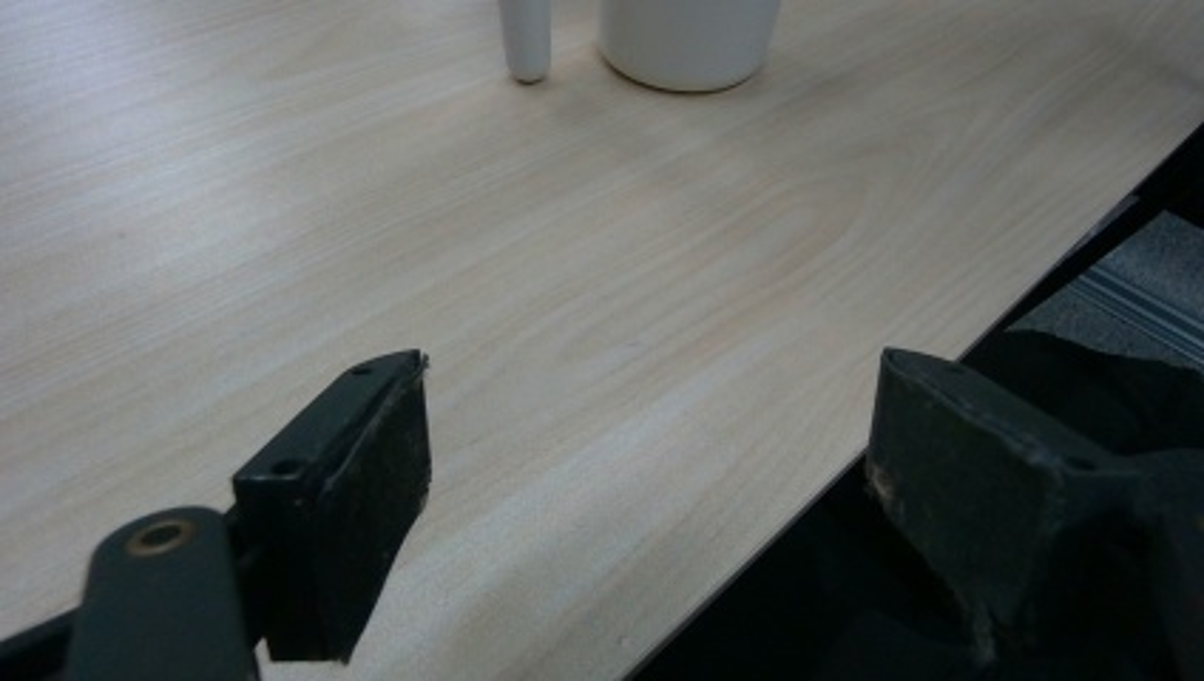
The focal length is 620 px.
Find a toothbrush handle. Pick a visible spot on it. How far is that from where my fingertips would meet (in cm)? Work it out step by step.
Where the fingertips would meet: pixel (654, 381), depth: about 11.4 cm
Toothbrush handle: pixel (529, 58), depth: about 23.1 cm
Forward = object depth - fingertip depth = 23.1 - 11.4 = 11.7 cm
Right of the fingertips: about -3.7 cm
Down from the fingertips: about -11.4 cm
Distance = sqrt(forward^2 + right^2 + down^2) = sqrt(11.7^2 + (-3.7)^2 + (-11.4)^2) = 16.7 cm
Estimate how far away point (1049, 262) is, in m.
0.19
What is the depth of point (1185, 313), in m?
1.01
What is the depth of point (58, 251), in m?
0.18
